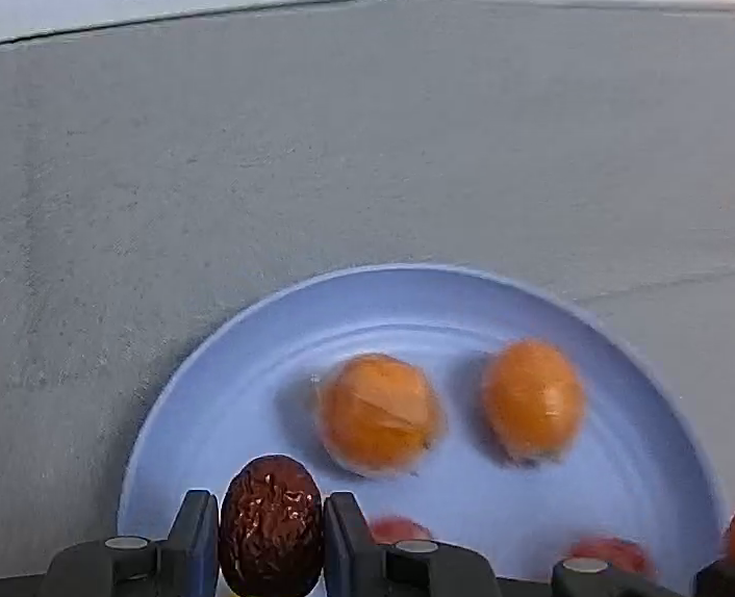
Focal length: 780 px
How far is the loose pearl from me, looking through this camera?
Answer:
I can't spot any loose pearl.
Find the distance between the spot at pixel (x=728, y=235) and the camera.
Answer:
35.2 centimeters.
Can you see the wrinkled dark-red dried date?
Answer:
Yes.
